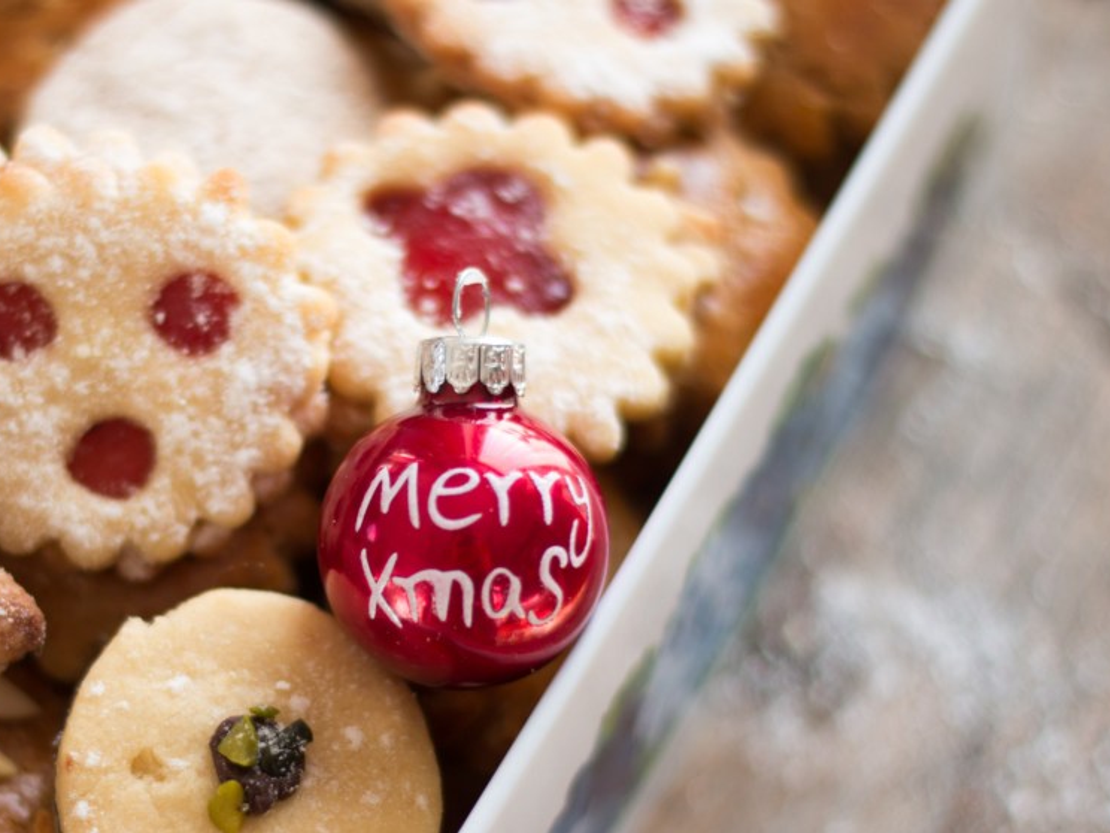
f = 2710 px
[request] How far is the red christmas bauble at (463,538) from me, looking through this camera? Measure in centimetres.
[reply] 28.2 cm
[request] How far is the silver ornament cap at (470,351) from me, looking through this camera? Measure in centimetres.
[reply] 28.7 cm
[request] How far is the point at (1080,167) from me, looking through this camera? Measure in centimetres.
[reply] 41.6 cm
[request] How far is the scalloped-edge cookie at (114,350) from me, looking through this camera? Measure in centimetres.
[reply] 30.8 cm
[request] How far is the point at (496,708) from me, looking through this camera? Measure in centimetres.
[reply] 31.9 cm
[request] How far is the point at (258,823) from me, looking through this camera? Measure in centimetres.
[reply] 29.0 cm
